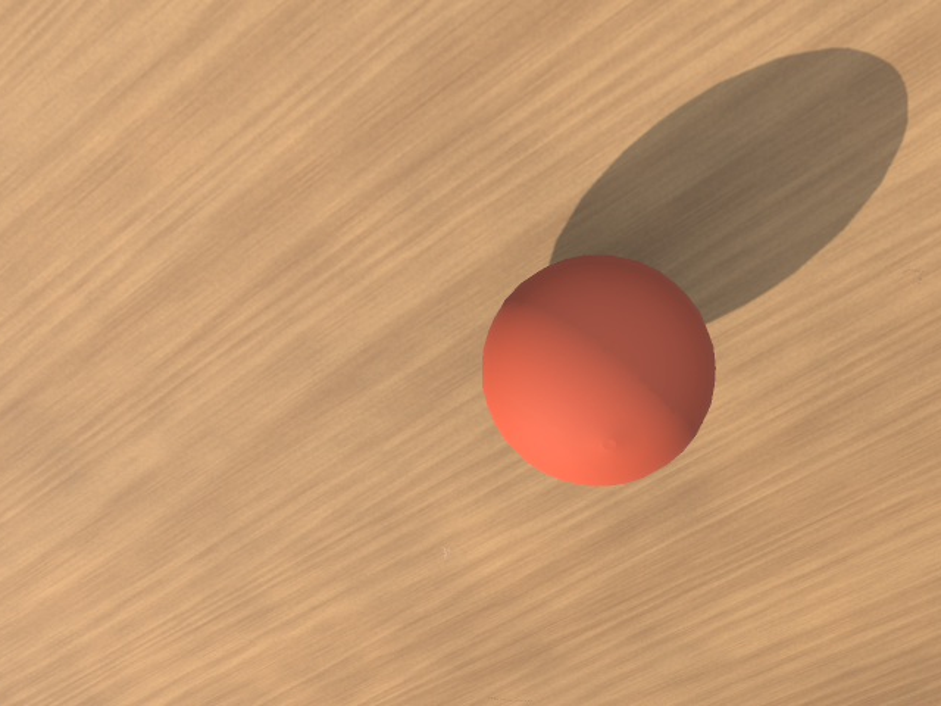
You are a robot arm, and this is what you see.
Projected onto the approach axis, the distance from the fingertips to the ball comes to 0.055 m.
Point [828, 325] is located 0.115 m from the end effector's fingertips.
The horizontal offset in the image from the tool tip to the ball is 0.019 m to the right.
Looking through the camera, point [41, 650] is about 0.242 m away.
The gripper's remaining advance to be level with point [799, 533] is 0.094 m.
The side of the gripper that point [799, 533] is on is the right.
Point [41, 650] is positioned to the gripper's left.
